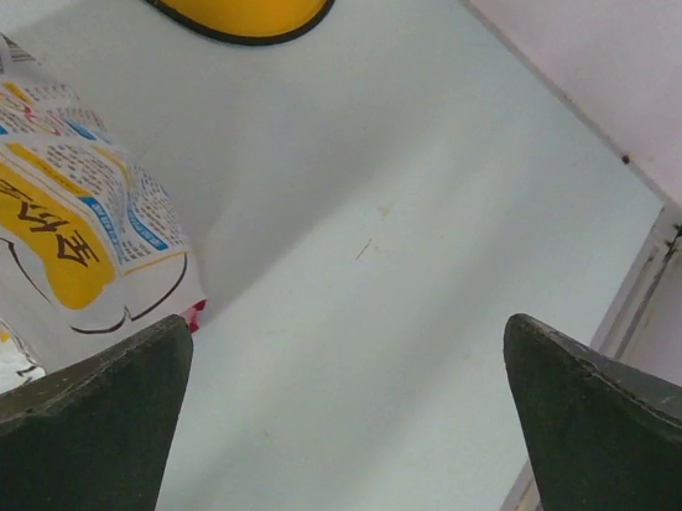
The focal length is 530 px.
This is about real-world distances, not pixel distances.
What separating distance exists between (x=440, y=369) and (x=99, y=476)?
41.9 cm

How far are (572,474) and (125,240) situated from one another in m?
0.22

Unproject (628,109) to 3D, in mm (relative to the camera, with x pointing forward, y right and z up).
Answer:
(601, 327, 167)

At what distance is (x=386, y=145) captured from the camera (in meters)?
0.53

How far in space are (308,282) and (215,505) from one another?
191mm

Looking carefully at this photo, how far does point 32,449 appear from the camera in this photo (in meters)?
0.08

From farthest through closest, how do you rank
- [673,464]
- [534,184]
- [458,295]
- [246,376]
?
[534,184], [458,295], [246,376], [673,464]

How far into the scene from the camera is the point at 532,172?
0.58m

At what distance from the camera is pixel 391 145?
0.53 m

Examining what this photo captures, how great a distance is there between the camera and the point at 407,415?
0.47 meters

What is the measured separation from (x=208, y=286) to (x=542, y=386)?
0.36 meters

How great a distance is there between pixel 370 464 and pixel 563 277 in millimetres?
284

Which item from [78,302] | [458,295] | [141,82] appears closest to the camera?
[78,302]

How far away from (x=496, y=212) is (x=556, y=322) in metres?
0.13

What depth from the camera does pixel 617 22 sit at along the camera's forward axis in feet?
1.78

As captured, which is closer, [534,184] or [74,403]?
[74,403]

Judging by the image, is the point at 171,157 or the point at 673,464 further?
the point at 171,157

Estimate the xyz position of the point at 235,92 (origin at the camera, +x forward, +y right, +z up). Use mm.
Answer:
(494, -97, 151)

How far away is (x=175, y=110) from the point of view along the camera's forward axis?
0.47 meters

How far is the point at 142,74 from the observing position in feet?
1.54

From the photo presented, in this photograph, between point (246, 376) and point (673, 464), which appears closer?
point (673, 464)

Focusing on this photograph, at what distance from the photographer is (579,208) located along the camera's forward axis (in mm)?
592

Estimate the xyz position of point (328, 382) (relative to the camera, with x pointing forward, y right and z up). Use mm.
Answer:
(453, -10, -108)
